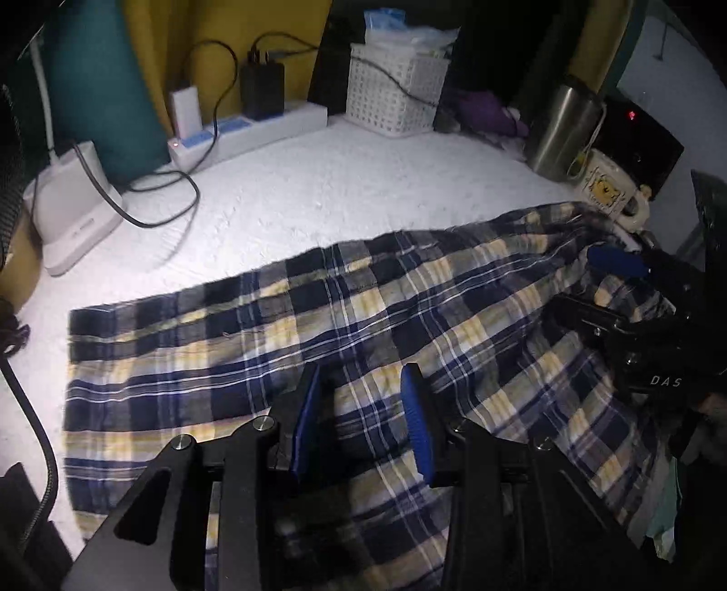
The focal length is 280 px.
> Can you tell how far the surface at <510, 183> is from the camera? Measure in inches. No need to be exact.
11
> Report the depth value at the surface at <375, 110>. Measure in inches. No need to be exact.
11
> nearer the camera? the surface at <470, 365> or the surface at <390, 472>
surface at <390, 472>
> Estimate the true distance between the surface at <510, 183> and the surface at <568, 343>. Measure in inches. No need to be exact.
9
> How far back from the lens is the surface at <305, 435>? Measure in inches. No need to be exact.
3
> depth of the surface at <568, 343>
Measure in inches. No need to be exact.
6
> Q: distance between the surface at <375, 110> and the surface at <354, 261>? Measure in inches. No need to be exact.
9
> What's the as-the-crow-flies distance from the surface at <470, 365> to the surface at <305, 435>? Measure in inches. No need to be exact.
4
